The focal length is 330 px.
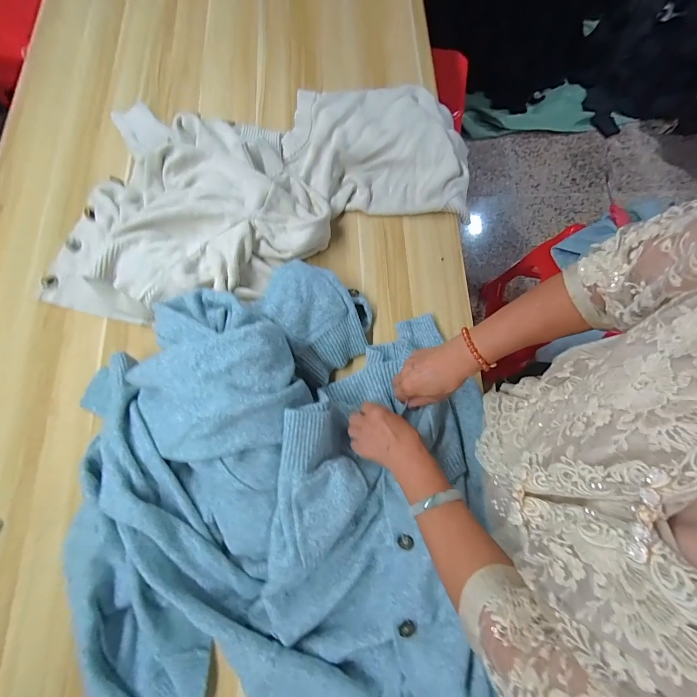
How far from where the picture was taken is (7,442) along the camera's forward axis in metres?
0.600

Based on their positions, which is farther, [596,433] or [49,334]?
[49,334]

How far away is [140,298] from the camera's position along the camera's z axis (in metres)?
0.583

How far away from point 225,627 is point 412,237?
0.689 metres

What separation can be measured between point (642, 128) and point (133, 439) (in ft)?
7.489

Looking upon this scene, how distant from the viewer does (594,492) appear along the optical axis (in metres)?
0.235

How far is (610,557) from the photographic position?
0.697 feet

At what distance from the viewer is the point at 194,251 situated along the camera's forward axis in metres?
0.631

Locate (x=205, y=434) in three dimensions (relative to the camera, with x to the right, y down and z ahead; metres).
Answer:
(-0.181, 0.108, 0.421)

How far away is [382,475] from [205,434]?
0.856ft

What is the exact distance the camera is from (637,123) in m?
1.539

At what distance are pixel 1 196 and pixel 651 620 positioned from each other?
1.125 m

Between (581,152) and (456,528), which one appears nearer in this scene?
(456,528)

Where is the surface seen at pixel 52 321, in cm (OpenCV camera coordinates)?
(-59.6, -5.3, 66.9)

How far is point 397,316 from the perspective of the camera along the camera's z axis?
63.6 cm

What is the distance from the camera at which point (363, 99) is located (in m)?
0.695

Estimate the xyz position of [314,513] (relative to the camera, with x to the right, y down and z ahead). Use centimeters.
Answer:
(-4.6, 22.0, 44.3)

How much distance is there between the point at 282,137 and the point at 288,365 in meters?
0.514

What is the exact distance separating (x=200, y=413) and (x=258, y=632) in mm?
311

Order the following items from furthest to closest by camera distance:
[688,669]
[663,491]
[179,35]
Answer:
[179,35]
[663,491]
[688,669]

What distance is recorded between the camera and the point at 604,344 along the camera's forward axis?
362mm

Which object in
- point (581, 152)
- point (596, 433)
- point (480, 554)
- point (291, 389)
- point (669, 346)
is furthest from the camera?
point (581, 152)

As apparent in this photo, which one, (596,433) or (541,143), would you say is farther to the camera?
(541,143)
